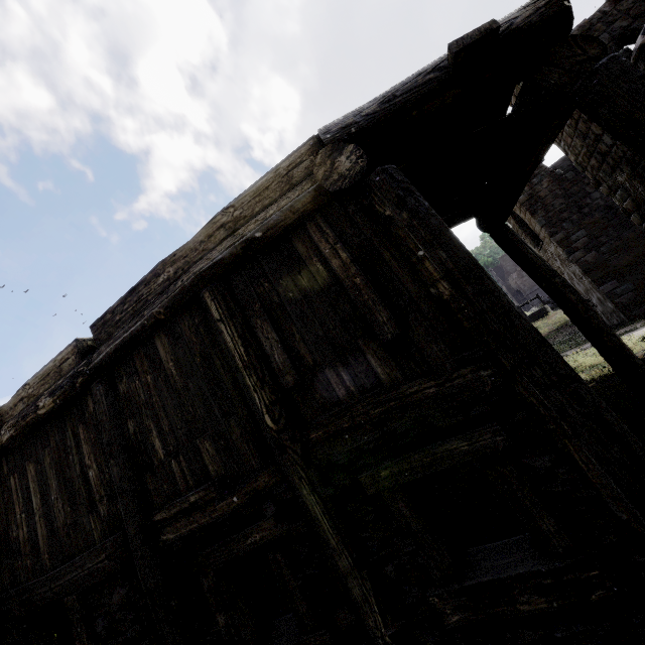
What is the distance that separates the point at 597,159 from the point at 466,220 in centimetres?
626

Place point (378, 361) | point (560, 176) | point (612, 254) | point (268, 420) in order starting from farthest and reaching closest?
point (560, 176) → point (612, 254) → point (268, 420) → point (378, 361)

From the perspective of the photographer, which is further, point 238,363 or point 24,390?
point 24,390

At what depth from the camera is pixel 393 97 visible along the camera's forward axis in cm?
329

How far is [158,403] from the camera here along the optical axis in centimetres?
427

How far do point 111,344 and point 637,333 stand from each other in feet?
53.0

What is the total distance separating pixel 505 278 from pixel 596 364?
48.8 meters

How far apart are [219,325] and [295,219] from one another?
5.06 ft

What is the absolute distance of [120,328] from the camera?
468cm

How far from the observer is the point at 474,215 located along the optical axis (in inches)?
287

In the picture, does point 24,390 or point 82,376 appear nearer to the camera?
point 82,376

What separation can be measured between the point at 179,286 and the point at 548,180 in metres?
20.5

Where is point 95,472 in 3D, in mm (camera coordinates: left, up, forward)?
(3237, -2132, 4594)

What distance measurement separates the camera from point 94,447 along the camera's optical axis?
4652mm

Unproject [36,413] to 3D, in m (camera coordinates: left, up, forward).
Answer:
(4.52, -1.44, 5.11)

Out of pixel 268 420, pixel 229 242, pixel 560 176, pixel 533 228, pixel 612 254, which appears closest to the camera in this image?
pixel 268 420

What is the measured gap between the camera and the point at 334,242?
11.4 feet

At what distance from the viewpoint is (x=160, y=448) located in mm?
4184

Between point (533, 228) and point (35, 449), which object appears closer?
point (35, 449)

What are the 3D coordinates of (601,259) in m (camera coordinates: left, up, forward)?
(-13.99, 3.16, 16.19)

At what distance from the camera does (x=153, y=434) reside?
425 centimetres

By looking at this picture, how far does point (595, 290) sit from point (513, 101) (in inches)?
433

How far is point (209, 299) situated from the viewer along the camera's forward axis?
13.0 ft
